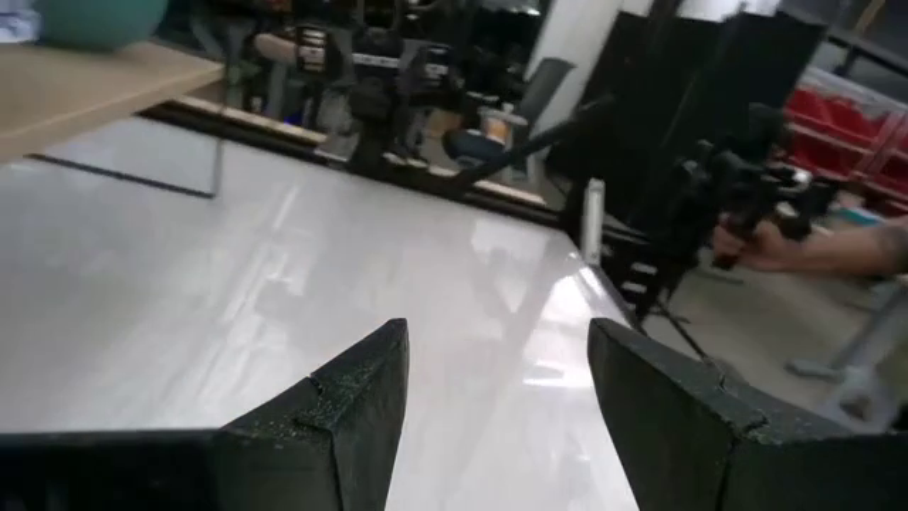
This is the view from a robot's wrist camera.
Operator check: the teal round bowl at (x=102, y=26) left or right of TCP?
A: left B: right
A

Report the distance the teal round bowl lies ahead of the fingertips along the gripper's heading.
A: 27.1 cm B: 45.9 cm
A

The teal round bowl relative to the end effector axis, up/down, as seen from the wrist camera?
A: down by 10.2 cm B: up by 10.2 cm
B

